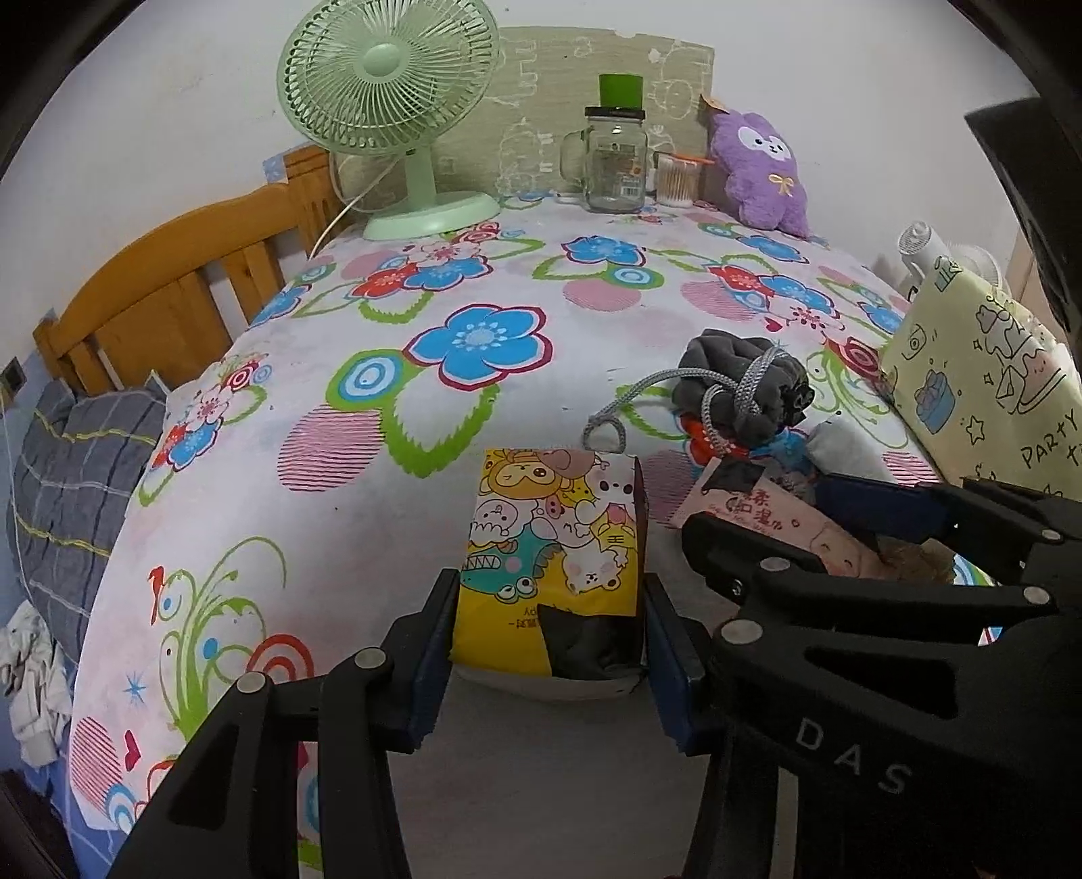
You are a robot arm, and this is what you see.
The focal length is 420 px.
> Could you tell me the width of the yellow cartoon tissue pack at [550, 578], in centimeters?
4.7 cm
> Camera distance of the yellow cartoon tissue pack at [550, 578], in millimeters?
103 mm
